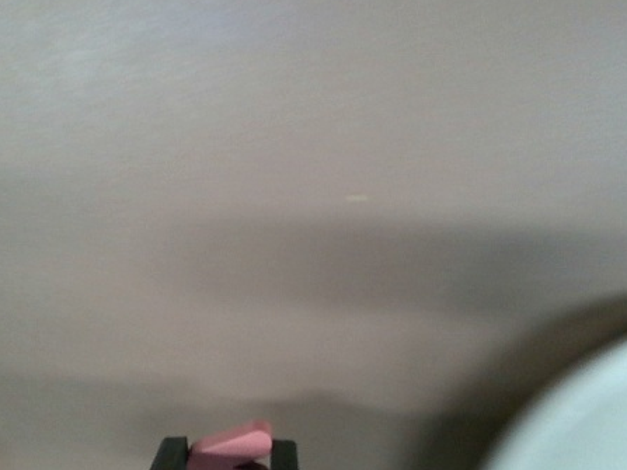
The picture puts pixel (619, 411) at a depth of 20 cm.
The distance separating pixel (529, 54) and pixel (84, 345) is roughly 18 cm.
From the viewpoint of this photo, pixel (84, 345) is 19 cm away.
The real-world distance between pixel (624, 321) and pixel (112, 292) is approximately 19 cm.
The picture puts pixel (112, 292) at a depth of 19 cm.
